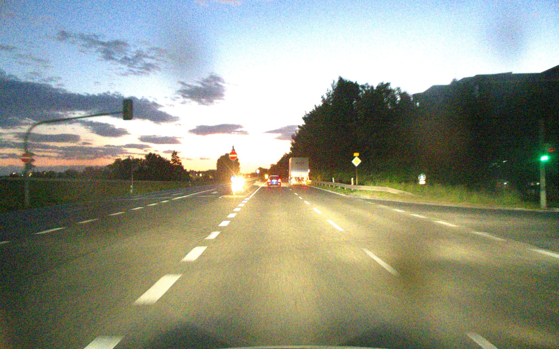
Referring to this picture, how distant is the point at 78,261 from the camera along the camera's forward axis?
905 cm

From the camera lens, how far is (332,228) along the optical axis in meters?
14.7

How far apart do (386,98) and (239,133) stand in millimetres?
14506

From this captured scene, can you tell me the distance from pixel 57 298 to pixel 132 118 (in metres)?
26.2

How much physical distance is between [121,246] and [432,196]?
21.4m

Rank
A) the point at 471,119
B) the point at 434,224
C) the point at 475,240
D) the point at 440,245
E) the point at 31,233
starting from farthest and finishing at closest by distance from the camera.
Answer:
the point at 471,119 → the point at 434,224 → the point at 31,233 → the point at 475,240 → the point at 440,245

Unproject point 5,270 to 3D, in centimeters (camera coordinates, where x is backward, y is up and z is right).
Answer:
(-851, -170, -504)

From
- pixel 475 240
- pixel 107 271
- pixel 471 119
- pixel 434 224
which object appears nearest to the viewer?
pixel 107 271

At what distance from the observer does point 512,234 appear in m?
13.1

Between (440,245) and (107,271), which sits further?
(440,245)

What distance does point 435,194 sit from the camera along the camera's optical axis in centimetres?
2847

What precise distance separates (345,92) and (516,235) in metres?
47.0

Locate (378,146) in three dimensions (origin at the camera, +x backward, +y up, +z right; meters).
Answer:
(-40.09, 2.08, 8.10)

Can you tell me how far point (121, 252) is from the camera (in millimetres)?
9955

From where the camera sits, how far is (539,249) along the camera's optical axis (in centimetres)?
1056

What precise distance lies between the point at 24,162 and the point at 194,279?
26.3 meters

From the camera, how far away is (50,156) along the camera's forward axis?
1215 inches

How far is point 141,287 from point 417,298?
386 cm

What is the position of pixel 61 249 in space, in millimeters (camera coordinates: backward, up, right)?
(-10624, -1688, -5034)

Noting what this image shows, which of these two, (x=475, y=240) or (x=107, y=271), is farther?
(x=475, y=240)

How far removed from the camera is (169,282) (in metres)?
7.16

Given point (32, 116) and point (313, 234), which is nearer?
point (313, 234)

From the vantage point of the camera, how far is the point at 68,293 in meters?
6.48
